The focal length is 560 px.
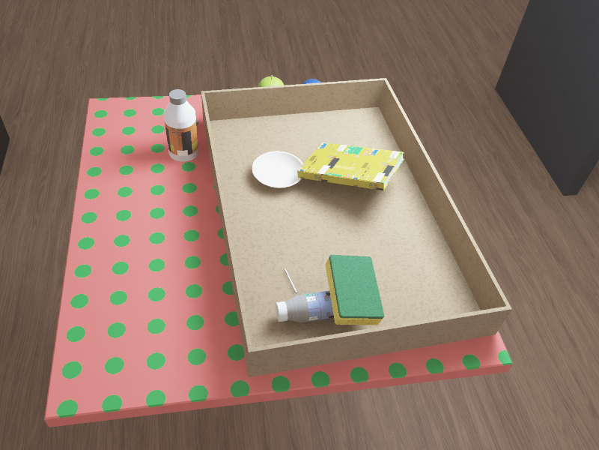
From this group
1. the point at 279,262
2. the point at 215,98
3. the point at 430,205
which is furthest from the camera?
the point at 215,98

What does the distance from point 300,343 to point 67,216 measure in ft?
5.324

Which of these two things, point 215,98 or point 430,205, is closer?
point 430,205

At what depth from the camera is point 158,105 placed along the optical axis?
4.035 ft

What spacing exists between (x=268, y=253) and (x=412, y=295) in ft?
0.835

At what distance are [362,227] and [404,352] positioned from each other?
25.4cm

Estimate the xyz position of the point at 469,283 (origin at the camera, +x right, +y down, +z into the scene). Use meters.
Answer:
(0.288, 0.100, 0.959)

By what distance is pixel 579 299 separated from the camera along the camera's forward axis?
80.67 inches

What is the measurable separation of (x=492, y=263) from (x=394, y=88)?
1.123 m

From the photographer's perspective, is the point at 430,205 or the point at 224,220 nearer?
the point at 224,220

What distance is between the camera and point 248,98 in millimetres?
1182

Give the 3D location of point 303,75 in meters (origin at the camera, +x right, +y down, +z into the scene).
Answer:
(0.021, -0.756, 2.858)

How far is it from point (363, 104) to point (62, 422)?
0.865 m

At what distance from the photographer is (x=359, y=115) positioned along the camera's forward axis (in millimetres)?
1254

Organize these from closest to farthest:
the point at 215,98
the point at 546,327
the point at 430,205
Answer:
the point at 430,205 → the point at 215,98 → the point at 546,327

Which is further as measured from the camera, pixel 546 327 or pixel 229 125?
pixel 546 327

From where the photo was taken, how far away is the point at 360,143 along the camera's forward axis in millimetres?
1189

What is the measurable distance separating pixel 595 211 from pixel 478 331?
1.773 meters

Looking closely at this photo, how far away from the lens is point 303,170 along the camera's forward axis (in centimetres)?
106.3

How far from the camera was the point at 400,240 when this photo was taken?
1.019 meters

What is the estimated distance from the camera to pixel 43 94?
260.4cm

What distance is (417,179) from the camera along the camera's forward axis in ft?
3.663

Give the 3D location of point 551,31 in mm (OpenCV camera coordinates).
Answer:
(1072, -820, 2401)
